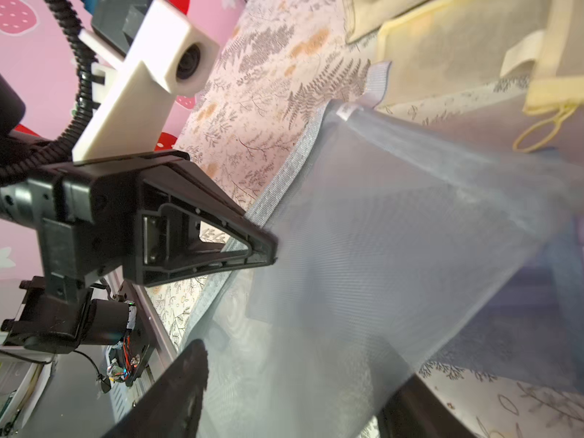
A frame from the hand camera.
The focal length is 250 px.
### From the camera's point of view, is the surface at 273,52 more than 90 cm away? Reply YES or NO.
NO.

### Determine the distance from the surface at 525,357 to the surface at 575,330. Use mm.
26 mm.

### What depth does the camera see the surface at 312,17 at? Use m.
0.412 m.

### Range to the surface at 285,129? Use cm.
34.8 cm.

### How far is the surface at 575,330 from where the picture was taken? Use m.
0.132 m.

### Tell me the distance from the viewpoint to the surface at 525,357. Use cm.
14.0 cm.

